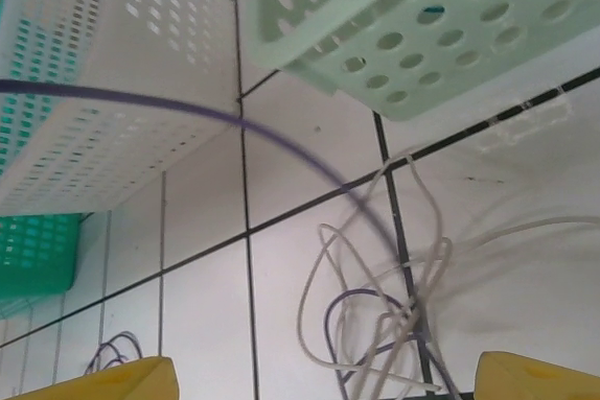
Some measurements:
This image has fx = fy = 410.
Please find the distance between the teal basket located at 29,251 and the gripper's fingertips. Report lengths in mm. Approximately 400 mm.
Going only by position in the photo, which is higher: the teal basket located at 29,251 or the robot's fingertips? In the photo, the teal basket located at 29,251 appears higher than the robot's fingertips.
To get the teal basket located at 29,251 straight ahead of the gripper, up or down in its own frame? It's down in the gripper's frame.
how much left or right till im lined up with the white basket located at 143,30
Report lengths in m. Maybe 0.089 m to the left.
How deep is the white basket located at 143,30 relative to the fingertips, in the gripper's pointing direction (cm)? 15.8 cm more.
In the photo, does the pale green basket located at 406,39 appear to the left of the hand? no
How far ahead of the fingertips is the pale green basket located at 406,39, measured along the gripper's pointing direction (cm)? That'd be 8.0 cm.
